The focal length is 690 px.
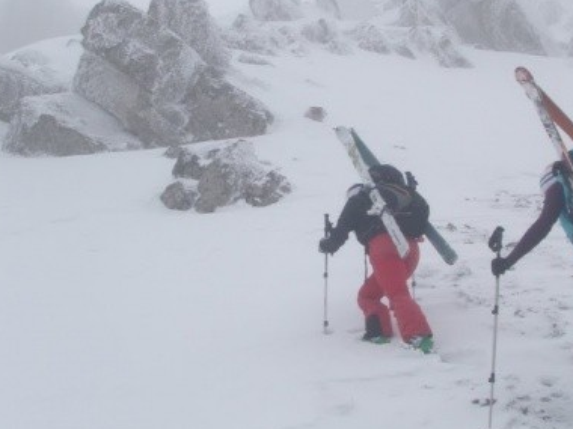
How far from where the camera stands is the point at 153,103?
2612 centimetres

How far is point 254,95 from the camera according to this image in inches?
1159

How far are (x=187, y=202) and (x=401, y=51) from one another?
105 feet

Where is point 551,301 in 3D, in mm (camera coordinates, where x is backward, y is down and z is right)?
(-9264, 1209, 3629)

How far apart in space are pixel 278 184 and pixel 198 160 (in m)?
2.56

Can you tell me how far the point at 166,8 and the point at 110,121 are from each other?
279 inches

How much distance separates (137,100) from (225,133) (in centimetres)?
347

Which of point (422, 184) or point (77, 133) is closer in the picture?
point (422, 184)

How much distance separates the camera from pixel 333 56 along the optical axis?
142 feet

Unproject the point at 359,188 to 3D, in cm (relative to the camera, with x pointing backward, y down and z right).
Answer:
(-883, -33, 94)

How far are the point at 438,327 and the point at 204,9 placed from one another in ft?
81.0

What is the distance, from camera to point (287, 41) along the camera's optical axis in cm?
4470

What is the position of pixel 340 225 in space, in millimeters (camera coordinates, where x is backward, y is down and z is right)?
(-8945, 136, 695)

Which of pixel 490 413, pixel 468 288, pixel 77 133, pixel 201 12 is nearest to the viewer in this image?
pixel 490 413

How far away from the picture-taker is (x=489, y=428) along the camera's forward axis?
6.00 meters

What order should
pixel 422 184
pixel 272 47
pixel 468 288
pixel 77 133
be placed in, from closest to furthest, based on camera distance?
1. pixel 468 288
2. pixel 422 184
3. pixel 77 133
4. pixel 272 47

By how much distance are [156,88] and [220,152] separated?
8.66 m

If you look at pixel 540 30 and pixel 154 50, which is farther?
pixel 540 30

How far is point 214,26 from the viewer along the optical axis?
1224 inches

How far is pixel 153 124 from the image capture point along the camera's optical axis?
1023 inches

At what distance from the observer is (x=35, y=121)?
79.5 ft

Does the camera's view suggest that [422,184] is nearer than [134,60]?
Yes

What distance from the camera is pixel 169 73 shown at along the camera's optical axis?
26659mm
